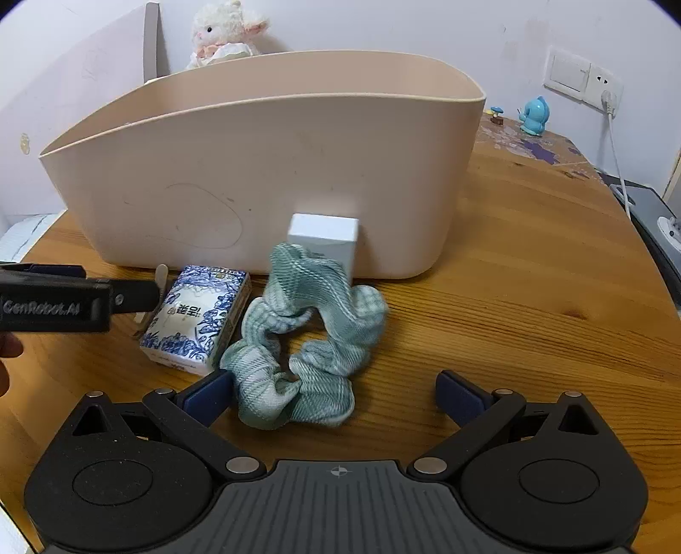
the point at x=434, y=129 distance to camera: 11.3 centimetres
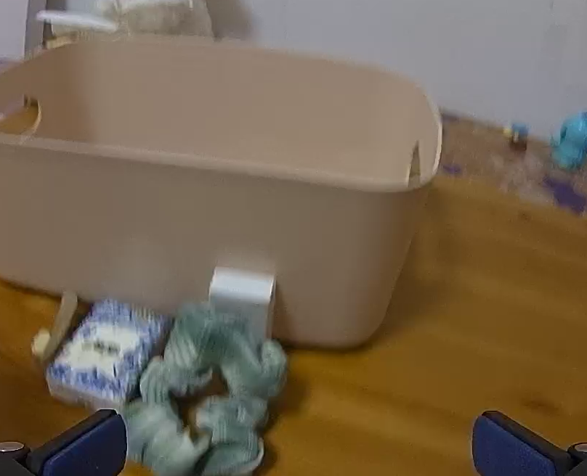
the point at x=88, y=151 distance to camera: 24.6 centimetres
